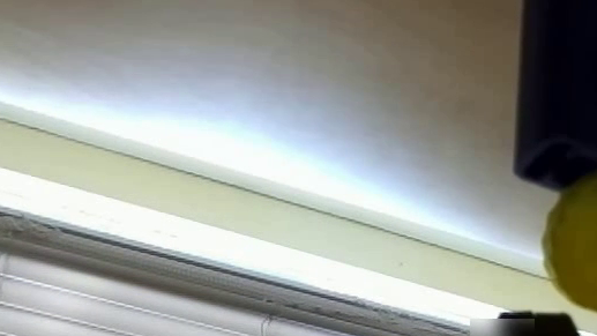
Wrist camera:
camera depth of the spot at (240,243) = 70.9 cm
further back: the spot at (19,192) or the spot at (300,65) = The spot at (19,192)
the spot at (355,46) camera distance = 51.5 cm
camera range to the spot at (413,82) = 53.3 cm
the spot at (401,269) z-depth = 73.3 cm
